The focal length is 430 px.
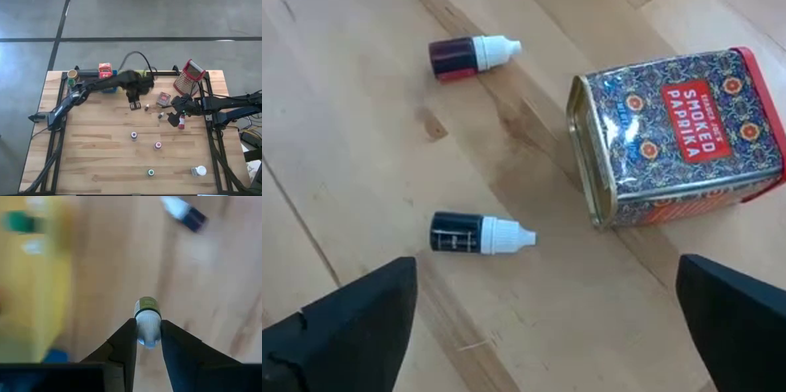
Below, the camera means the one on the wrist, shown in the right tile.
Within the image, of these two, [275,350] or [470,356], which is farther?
[470,356]

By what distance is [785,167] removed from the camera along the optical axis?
0.589 feet

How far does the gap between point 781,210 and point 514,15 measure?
0.180m

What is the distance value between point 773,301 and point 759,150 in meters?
0.120

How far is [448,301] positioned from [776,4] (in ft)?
0.832

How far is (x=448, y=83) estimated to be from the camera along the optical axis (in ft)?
0.784

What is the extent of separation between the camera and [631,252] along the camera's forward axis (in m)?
0.212

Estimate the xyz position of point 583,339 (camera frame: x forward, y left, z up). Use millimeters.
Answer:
(199, -28, -67)

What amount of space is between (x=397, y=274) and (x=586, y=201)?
14.2 centimetres

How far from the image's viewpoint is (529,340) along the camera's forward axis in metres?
0.198

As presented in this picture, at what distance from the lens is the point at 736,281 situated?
3.58 inches

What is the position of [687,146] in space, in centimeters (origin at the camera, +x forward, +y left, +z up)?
(18.3, -6.8, 2.1)

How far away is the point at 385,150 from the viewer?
0.226m

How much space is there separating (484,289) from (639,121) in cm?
10.4

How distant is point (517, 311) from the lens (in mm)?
202

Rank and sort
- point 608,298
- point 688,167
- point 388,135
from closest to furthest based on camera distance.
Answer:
point 688,167
point 608,298
point 388,135

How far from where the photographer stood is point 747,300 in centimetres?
8.2

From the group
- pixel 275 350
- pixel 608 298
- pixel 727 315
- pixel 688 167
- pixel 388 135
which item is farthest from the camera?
pixel 388 135

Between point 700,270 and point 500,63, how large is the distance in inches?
6.66

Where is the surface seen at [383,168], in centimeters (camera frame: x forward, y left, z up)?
(22.3, 7.3, 1.4)

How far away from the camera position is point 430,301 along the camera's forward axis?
0.666 ft

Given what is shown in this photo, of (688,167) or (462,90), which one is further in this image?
(462,90)

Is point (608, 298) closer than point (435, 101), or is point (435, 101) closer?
point (608, 298)
